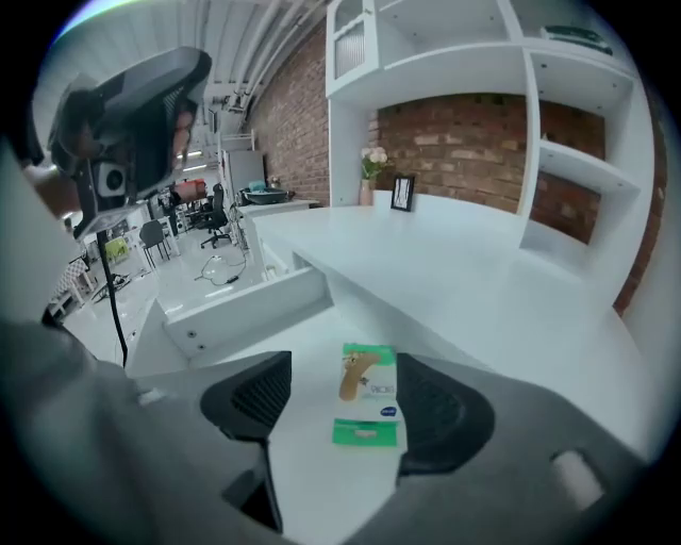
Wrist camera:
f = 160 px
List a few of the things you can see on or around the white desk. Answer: green and white packet, flowers, picture frame, shelves
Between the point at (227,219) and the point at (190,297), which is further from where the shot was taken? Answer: point at (227,219)
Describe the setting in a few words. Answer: indoor room with brick walls
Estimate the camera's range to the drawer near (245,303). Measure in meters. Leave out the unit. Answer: 0.23
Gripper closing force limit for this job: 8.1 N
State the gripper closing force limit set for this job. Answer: 8.1 N
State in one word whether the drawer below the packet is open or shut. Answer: open
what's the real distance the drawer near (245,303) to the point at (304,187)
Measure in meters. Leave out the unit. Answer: 1.63
